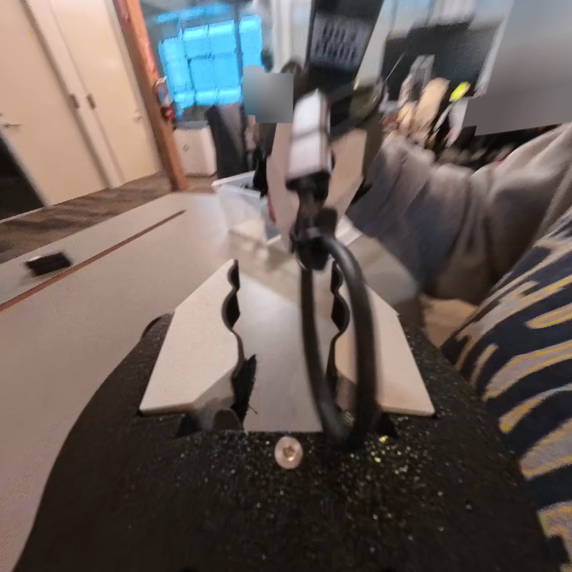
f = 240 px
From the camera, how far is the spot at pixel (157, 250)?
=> It's 0.492 m away.
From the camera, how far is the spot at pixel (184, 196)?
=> It's 0.806 m away.
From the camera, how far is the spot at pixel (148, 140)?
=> It's 4.460 m away.
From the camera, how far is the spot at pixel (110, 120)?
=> It's 3.749 m away.
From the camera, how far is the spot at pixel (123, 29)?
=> It's 2.625 m away.
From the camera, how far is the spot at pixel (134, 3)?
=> It's 2.533 m away.
